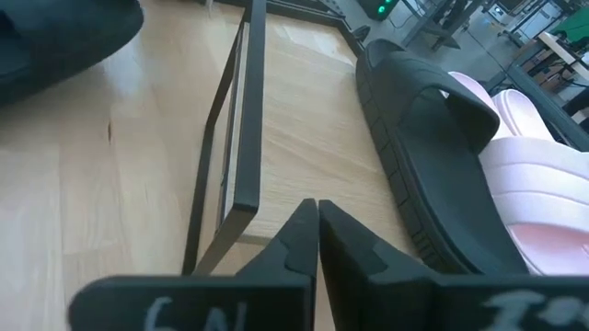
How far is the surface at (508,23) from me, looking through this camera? 334.9 cm, roughly.
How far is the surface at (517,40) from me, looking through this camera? 331.7 cm, roughly.
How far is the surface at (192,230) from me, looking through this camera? 29.1 cm, roughly.
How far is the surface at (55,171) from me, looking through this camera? 26.8 cm, roughly.
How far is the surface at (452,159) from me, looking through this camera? 23.1 cm, roughly.
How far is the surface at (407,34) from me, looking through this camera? 323.3 cm, roughly.
